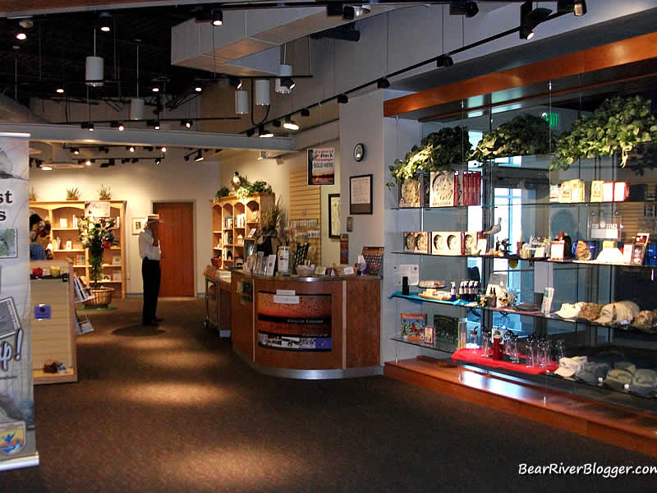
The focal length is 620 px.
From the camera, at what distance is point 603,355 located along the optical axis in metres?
5.41

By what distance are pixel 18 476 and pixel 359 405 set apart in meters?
2.95

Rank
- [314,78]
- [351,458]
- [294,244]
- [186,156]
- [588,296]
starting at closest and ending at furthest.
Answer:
[351,458] < [588,296] < [314,78] < [294,244] < [186,156]

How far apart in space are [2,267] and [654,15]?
4.87 m

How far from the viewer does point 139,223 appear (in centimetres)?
1517

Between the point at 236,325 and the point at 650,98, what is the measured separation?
5426 mm

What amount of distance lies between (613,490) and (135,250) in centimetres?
1299

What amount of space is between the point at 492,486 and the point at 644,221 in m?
2.51

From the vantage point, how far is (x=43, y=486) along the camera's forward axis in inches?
161

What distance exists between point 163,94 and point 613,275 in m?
11.9

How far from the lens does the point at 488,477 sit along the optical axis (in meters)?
4.17

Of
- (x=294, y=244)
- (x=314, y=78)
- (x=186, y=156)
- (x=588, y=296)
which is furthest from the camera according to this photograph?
(x=186, y=156)

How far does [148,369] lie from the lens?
748 cm

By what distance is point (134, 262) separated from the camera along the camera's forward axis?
15.2 m

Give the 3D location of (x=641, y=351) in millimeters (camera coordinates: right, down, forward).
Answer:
(2544, 850, 5087)

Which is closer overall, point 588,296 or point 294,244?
point 588,296

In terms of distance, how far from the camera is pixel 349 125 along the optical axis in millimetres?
7694

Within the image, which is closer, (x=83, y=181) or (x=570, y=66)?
(x=570, y=66)

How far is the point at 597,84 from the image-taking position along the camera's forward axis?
5382mm

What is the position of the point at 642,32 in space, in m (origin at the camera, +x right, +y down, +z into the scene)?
(2.56, -1.74, 5.10)

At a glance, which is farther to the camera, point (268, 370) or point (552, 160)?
point (268, 370)

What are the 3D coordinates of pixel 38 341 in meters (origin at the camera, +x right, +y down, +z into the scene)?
(-3.24, 1.06, 6.94)

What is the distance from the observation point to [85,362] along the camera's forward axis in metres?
7.85
